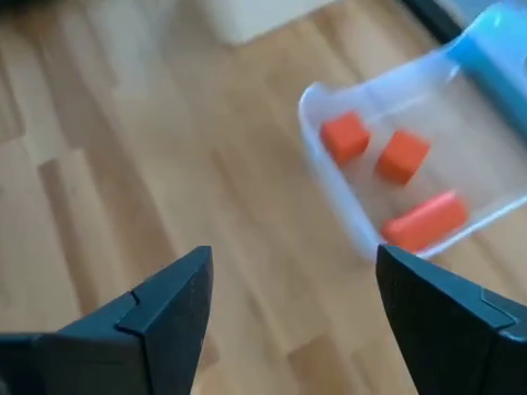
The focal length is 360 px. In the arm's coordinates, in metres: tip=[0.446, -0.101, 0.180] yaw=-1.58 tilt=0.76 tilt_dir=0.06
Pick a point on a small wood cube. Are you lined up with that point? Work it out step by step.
Small wood cube: pixel (344, 132)
Going straight down, the gripper lands at: (294, 314)
Offset right in the picture ≈ 0.046 m
Offset up in the picture ≈ 0.143 m
Picture right, in the arm's axes = (cos(yaw), sin(yaw)) = (cos(-1.58), sin(-1.58)) = (-0.009, -1.000)
Picture up, in the arm's axes = (-sin(yaw), cos(yaw)) = (1.000, -0.009)
Move = offset right × picture right + offset up × picture up = 0.046 × (-0.009, -1.000) + 0.143 × (1.000, -0.009) = (0.143, -0.047) m
New position = tip + move = (0.446, -0.101) + (0.143, -0.047) = (0.589, -0.148) m
Distance to move = √(0.143² + (-0.047)²) = 0.151 m
Lined up (within 0.02 m)? 0.151 ≥ 0.02, so no
